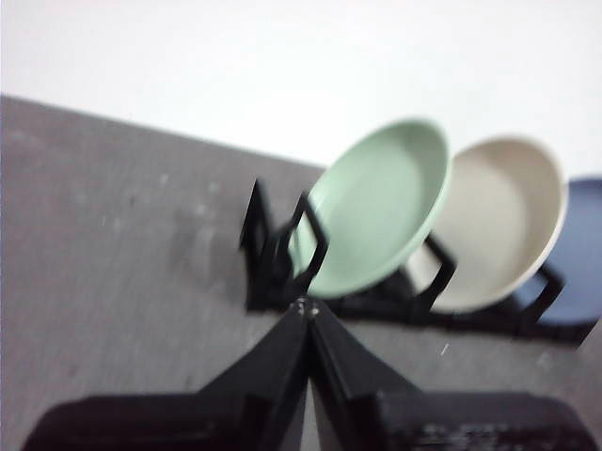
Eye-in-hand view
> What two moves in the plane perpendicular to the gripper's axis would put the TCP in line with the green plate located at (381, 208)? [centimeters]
right 7.4 cm; down 6.1 cm
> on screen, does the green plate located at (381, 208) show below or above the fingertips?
above
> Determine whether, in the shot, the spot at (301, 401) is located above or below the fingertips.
below
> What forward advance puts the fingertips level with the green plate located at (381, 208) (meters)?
0.292 m
